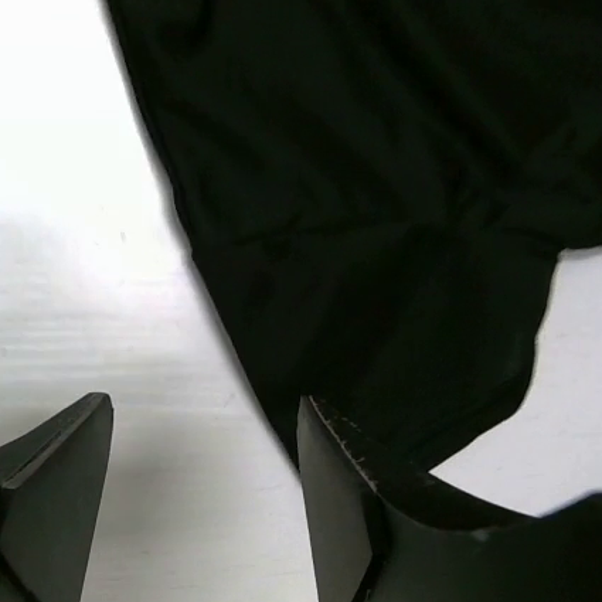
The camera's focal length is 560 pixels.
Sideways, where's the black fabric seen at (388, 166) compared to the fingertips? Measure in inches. right by 2.8 in
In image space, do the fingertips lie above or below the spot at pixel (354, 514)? above
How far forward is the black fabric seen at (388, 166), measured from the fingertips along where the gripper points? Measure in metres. about 0.117 m
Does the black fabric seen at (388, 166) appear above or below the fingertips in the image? above
